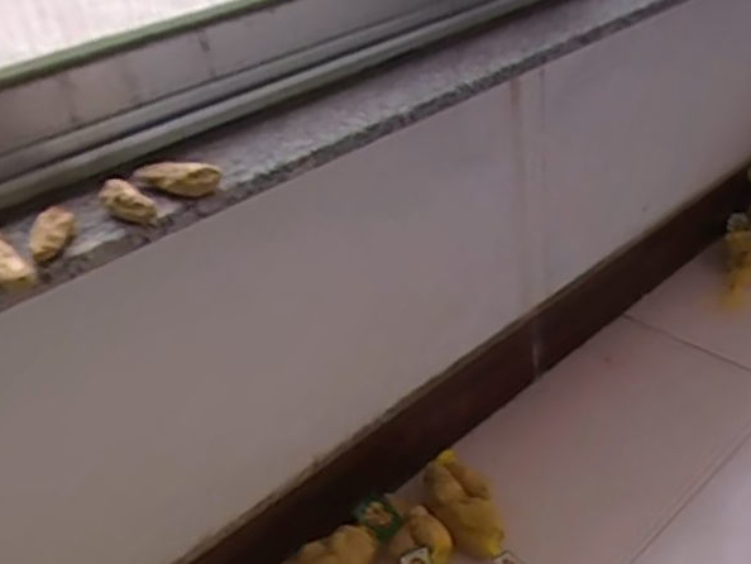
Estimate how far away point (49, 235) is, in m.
0.54
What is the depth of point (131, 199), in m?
0.56
